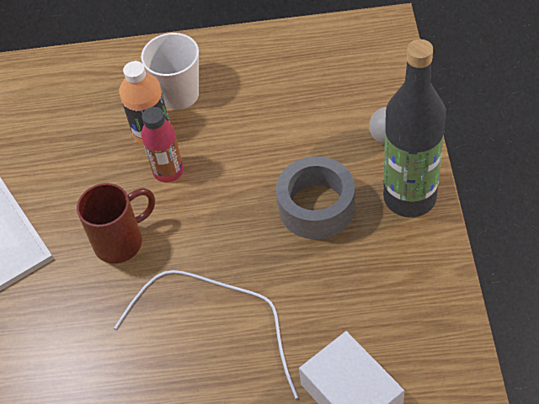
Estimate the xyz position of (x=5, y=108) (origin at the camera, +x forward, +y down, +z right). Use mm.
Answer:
(1532, -150, -421)

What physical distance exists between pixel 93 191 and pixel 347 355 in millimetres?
414

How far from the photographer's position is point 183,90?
1.458 meters

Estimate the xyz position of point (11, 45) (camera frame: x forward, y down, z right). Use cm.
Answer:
(249.2, -40.7, -66.9)

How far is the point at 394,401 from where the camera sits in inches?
45.52

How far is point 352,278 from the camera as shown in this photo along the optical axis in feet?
4.279

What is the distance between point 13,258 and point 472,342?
0.645 meters

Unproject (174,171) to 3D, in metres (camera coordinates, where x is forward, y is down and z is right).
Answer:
(1.406, -0.045, -0.139)

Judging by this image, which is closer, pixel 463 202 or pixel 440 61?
pixel 463 202

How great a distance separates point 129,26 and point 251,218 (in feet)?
4.154

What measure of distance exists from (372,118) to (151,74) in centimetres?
33.5

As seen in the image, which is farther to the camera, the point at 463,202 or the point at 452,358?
the point at 463,202

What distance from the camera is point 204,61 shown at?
5.101 ft

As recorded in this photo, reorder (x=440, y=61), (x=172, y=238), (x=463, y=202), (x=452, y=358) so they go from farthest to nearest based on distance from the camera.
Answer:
(x=440, y=61)
(x=463, y=202)
(x=172, y=238)
(x=452, y=358)

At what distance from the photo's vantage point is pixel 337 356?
1185 mm

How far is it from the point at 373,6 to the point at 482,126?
469 millimetres

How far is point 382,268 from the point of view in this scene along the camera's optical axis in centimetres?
130.9

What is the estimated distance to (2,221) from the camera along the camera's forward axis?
4.598ft

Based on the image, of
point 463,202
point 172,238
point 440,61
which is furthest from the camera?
point 440,61

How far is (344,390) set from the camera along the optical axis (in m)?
1.159

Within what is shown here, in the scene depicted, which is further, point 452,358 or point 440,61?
point 440,61

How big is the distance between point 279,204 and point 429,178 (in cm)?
21.1

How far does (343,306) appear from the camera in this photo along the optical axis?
50.41 inches
